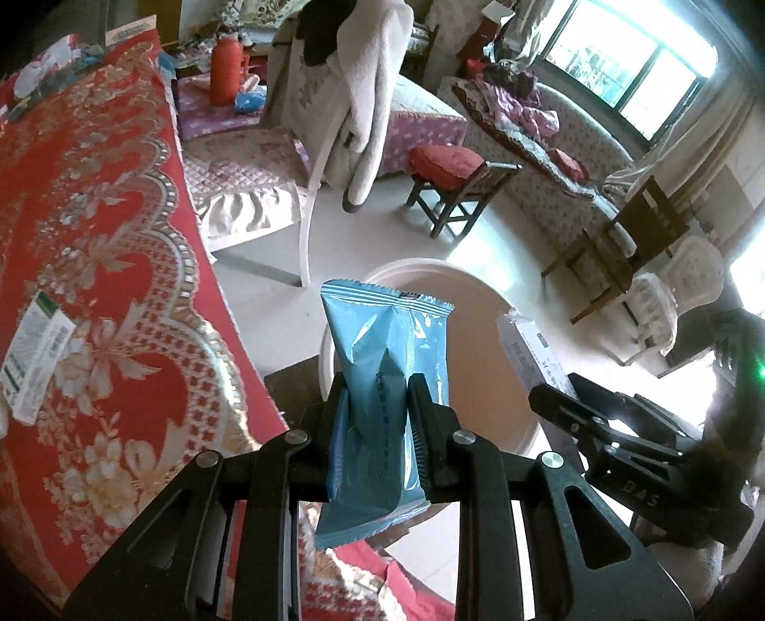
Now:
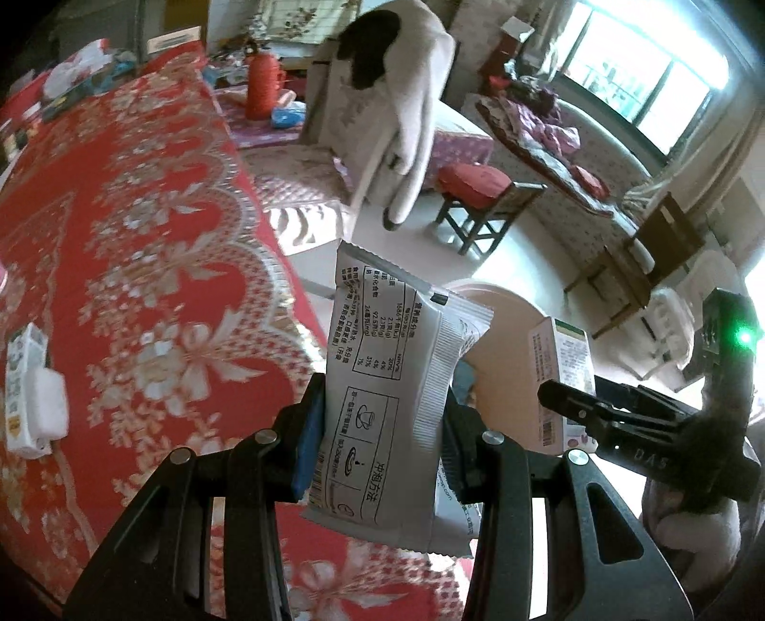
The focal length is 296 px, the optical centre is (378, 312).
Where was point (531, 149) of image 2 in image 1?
[508, 131]
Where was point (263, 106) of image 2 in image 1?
[226, 92]
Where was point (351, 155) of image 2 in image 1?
[308, 136]
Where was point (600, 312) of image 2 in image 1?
[579, 296]
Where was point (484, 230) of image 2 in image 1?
[456, 212]
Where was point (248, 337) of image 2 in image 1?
[148, 330]
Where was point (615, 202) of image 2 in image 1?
[595, 186]
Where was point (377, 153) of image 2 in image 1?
[331, 132]
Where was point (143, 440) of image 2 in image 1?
[61, 439]
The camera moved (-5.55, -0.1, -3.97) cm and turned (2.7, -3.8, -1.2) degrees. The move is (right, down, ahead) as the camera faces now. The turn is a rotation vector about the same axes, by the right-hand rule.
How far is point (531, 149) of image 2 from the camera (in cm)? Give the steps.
Match in image 1: (508, 131)
Lens distortion: too large to triangulate
Depth by eye ≈ 173.9 cm
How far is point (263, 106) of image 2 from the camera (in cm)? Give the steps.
Match in image 1: (226, 92)
Lens distortion: too large to triangulate
Depth by eye ≈ 89.7 cm
